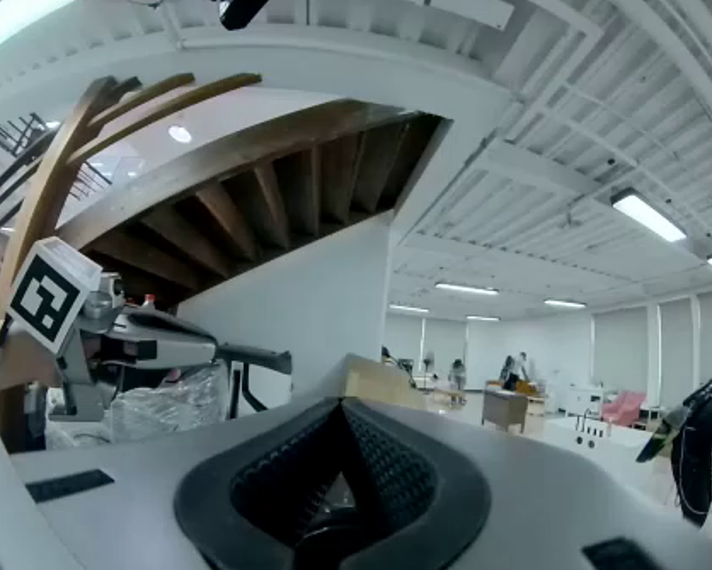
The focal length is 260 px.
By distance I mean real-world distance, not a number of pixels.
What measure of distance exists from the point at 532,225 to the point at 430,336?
3719 mm

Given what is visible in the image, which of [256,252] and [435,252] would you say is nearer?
[256,252]

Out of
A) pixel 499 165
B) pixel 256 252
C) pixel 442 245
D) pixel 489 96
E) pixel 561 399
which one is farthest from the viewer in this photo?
pixel 561 399

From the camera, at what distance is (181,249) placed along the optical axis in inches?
48.82

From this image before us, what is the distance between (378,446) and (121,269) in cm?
180.9

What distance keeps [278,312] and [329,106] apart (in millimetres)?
1572

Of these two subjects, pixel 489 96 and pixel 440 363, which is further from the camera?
pixel 440 363

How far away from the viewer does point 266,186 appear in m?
1.19

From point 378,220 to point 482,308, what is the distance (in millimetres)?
3879

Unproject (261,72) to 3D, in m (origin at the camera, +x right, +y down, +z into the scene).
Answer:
(-0.422, -0.954, 0.907)

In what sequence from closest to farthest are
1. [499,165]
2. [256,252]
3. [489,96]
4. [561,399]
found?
[489,96]
[499,165]
[256,252]
[561,399]

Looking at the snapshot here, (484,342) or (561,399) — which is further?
(484,342)

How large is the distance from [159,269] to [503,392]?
537.7 centimetres

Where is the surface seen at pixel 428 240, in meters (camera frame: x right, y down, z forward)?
(0.893, -0.541, 3.091)

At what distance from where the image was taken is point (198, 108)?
927mm

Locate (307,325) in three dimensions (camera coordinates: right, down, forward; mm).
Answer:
(-401, 341, 2109)

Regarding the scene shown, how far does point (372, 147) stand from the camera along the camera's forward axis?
1430 mm

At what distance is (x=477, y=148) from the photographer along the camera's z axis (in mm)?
1285

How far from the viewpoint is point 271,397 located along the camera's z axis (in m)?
1.53

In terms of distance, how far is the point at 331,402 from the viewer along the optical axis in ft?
0.34

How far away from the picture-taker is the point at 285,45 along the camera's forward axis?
0.78m

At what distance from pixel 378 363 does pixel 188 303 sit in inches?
67.04

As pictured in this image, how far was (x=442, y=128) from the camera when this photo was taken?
4.165ft
